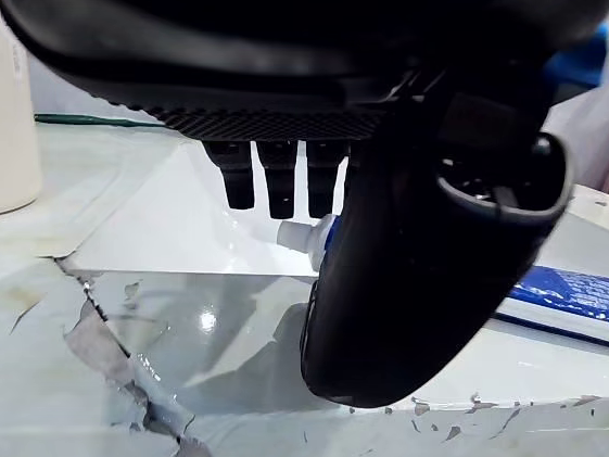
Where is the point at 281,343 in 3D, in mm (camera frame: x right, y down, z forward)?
(-8, 42, 119)

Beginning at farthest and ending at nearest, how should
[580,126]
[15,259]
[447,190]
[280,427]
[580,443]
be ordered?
[580,126] > [15,259] > [580,443] > [280,427] > [447,190]

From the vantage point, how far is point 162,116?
0.07m

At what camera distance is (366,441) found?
0.334 feet

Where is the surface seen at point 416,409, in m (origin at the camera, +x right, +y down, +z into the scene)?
(0.035, 0.058, 0.100)

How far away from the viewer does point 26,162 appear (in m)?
0.19

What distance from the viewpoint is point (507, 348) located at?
13.0 centimetres

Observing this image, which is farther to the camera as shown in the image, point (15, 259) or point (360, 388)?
point (15, 259)

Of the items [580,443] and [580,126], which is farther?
[580,126]

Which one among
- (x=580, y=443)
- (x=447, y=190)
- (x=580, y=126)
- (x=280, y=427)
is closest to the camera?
(x=447, y=190)

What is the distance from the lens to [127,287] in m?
0.14

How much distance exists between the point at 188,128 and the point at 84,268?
0.10 metres

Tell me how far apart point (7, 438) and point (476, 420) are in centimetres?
13.5

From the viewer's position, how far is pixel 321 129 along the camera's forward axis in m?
0.07

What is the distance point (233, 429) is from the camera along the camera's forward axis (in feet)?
0.30

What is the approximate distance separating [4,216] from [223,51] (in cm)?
19.9

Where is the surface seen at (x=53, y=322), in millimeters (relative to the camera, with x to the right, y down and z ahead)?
(-85, 32, 115)

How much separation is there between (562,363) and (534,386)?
2.6 cm

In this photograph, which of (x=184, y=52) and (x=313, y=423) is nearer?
(x=184, y=52)

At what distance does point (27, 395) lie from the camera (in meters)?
0.09

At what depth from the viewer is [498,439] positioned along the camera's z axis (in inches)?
4.39

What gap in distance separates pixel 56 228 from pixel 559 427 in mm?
242
